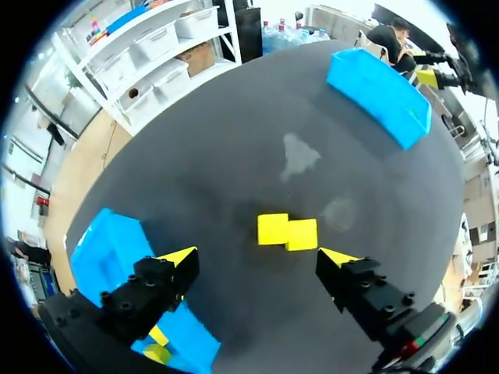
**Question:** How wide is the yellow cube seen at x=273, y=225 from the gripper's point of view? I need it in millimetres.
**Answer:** Roughly 30 millimetres.

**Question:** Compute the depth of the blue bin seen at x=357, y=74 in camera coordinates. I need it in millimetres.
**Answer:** The blue bin seen at x=357, y=74 sits about 196 millimetres away.

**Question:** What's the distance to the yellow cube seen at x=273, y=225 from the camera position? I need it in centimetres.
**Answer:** The camera is 16.6 centimetres from the yellow cube seen at x=273, y=225.

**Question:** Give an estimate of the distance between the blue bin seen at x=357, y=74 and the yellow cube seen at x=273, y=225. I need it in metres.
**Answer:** ~0.294 metres

